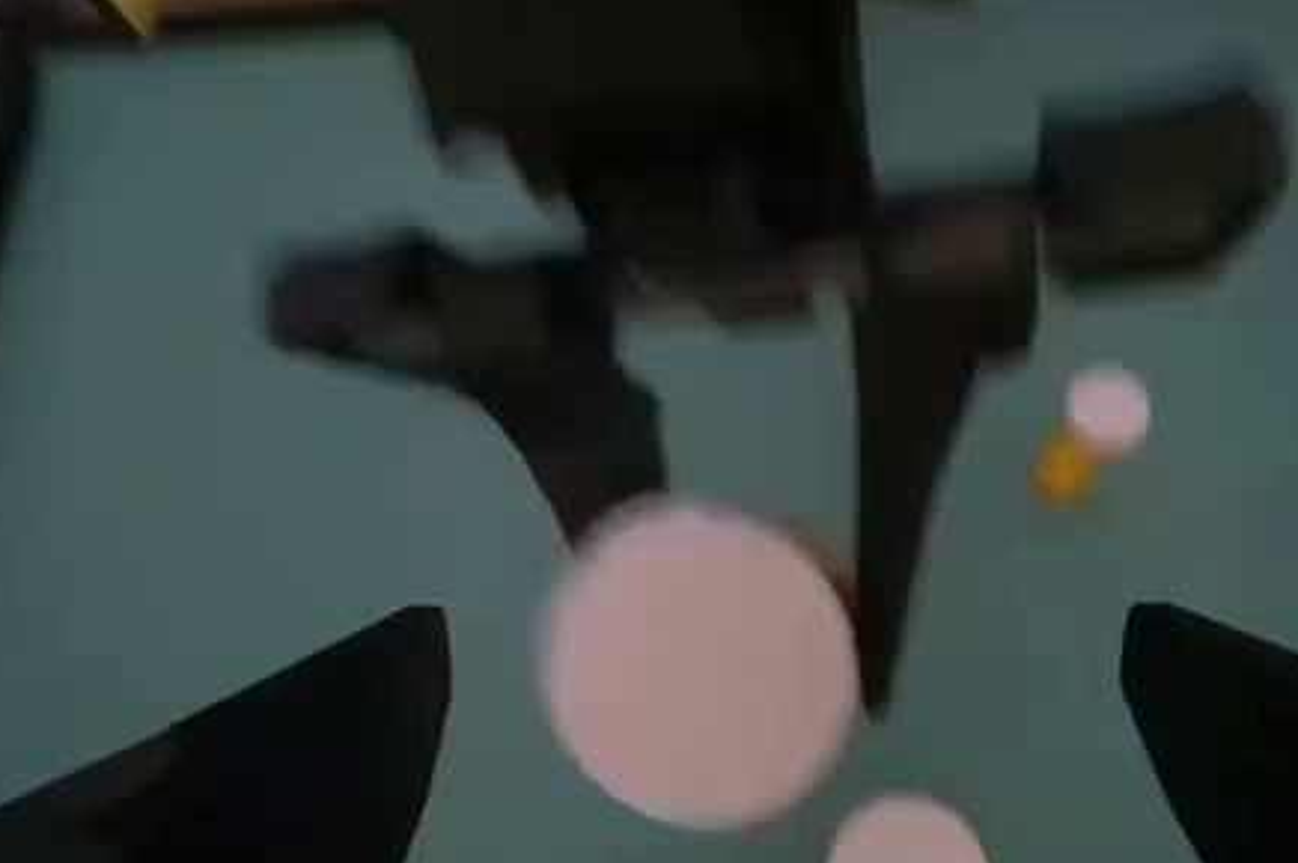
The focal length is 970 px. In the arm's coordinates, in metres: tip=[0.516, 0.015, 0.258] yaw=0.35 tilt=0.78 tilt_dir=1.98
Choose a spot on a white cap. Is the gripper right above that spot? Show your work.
White cap: pixel (701, 665)
Going straight down, the gripper lands at: (785, 708)
Error right in the image ≈ -0.012 m
Error up in the image ≈ 0.006 m
Image right, in the arm's axes = (cos(yaw), sin(yaw)) = (cos(0.35), sin(0.35)) = (0.939, 0.343)
Image up, in the arm's axes = (-sin(yaw), cos(yaw)) = (-0.343, 0.939)
Move = error right × image right + error up × image up = -0.012 × (0.939, 0.343) + 0.006 × (-0.343, 0.939) = (-0.013, 0.002) m
New position = tip + move = (0.516, 0.015) + (-0.013, 0.002) = (0.503, 0.017) m
Length of the move = √((-0.013)² + 0.002²) = 0.013 m
Lined up (within 0.02 m)? 0.013 < 0.02, so yes
